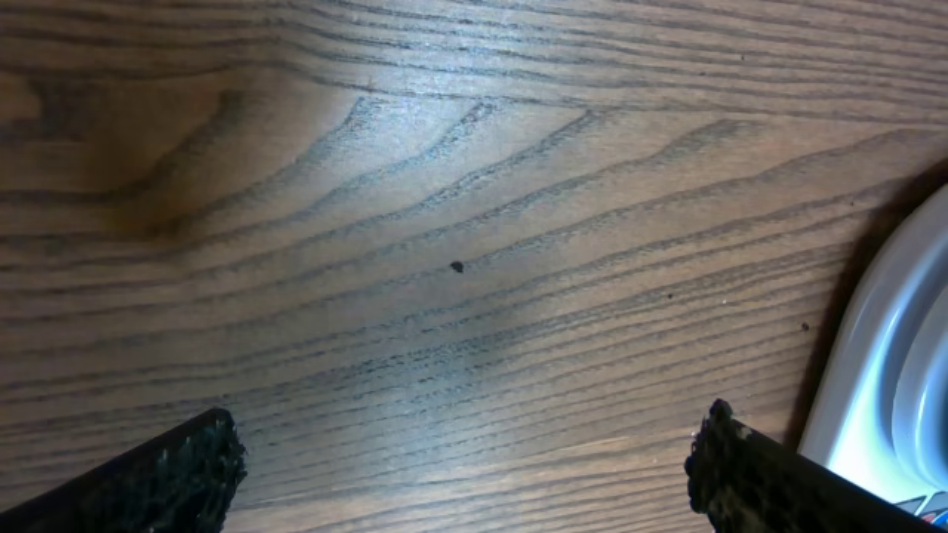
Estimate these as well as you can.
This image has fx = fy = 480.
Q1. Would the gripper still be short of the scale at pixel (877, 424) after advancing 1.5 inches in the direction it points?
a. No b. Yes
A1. b

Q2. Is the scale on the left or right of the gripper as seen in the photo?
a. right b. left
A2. a

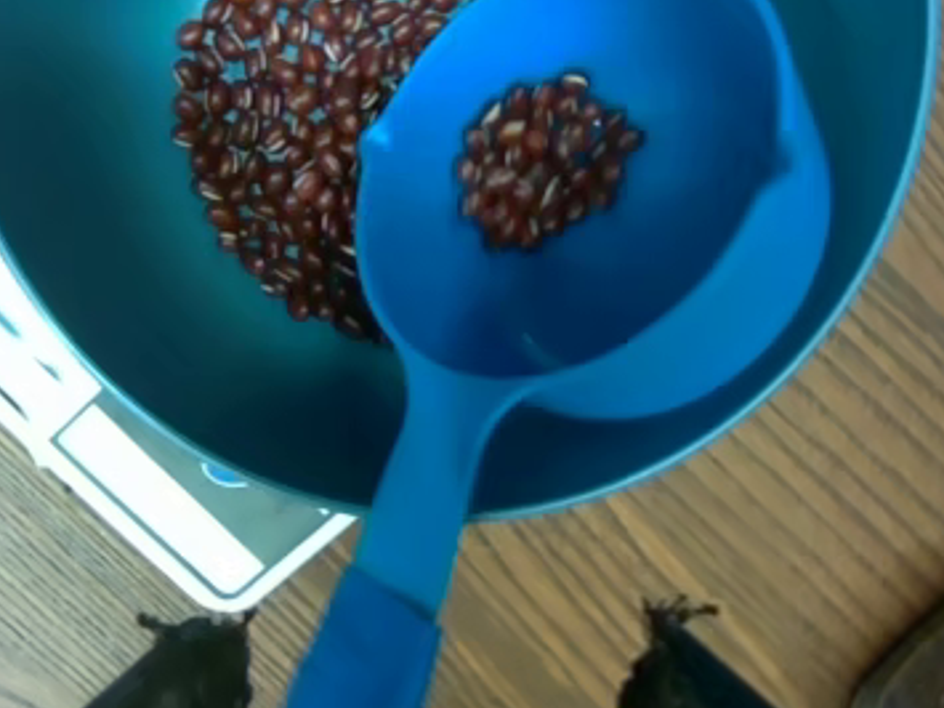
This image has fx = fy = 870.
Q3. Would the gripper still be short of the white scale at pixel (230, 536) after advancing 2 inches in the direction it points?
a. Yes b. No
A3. a

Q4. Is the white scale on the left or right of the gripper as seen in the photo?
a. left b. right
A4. a

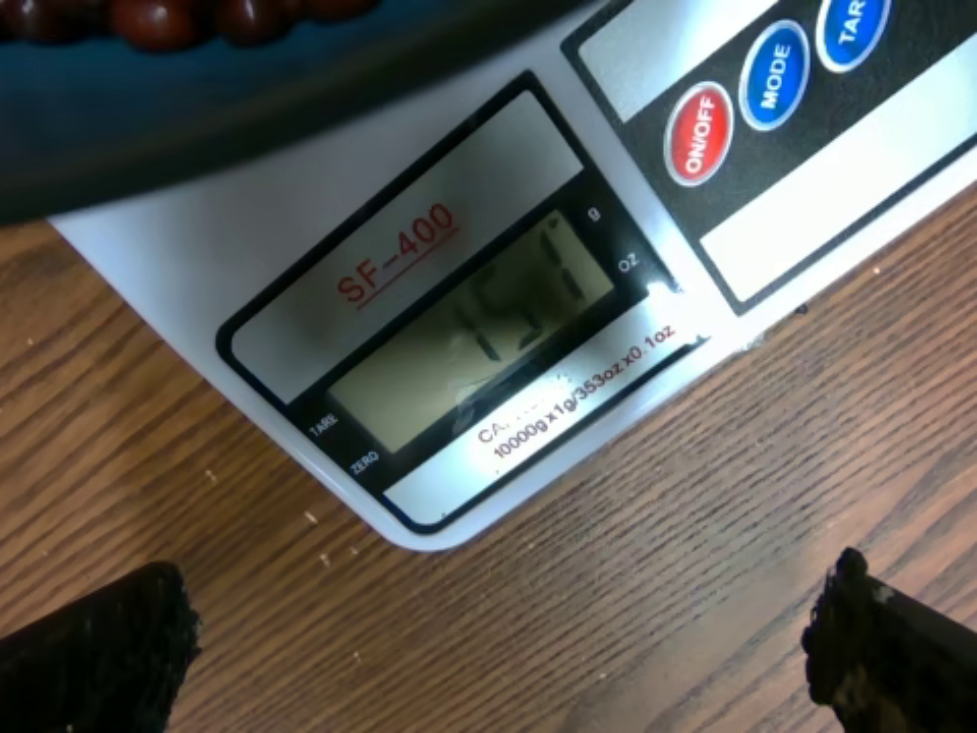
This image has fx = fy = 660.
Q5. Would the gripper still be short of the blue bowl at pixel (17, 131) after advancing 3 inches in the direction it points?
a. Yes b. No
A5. b

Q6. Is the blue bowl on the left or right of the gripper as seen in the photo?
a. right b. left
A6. b

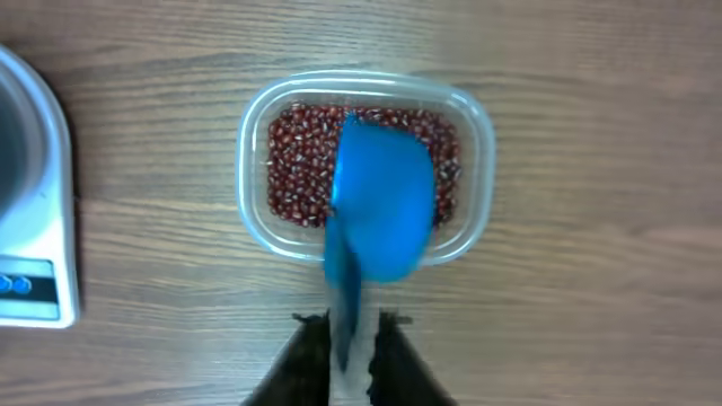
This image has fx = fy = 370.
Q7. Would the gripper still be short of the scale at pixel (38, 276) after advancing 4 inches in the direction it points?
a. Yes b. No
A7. a

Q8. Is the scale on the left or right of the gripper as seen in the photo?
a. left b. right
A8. a

